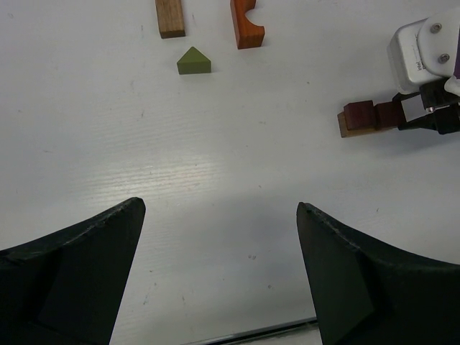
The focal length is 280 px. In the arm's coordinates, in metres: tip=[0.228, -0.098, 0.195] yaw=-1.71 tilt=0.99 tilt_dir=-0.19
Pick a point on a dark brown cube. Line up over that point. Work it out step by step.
Dark brown cube: pixel (360, 113)
Where the gripper would land: (211, 206)
Offset right in the image ≈ 0.167 m
Offset up in the image ≈ 0.107 m
Image right, in the arm's axes = (cos(yaw), sin(yaw)) = (cos(-1.71), sin(-1.71)) = (-0.139, -0.990)
Image up, in the arm's axes = (-sin(yaw), cos(yaw)) = (0.990, -0.139)
Move = offset right · image right + offset up · image up = 0.167 · (-0.139, -0.990) + 0.107 · (0.990, -0.139) = (0.083, -0.180) m
Target = tip + move = (0.228, -0.098) + (0.083, -0.180) = (0.311, -0.278) m
Length of the move = √(0.083² + (-0.180)²) = 0.198 m
Lined up before moving (within 0.02 m)? 0.198 ≥ 0.02, so no
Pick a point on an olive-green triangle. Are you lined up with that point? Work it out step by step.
Olive-green triangle: pixel (194, 62)
Where the gripper would land: (211, 206)
Offset right in the image ≈ -0.022 m
Offset up in the image ≈ 0.159 m
Image right, in the arm's axes = (cos(yaw), sin(yaw)) = (cos(-1.71), sin(-1.71)) = (-0.139, -0.990)
Image up, in the arm's axes = (-sin(yaw), cos(yaw)) = (0.990, -0.139)
Move = offset right · image right + offset up · image up = -0.022 · (-0.139, -0.990) + 0.159 · (0.990, -0.139) = (0.160, 0.000) m
Target = tip + move = (0.228, -0.098) + (0.160, 0.000) = (0.388, -0.098) m
Length of the move = √(0.160² + 0.000²) = 0.160 m
Lined up (within 0.02 m)? 0.160 ≥ 0.02, so no
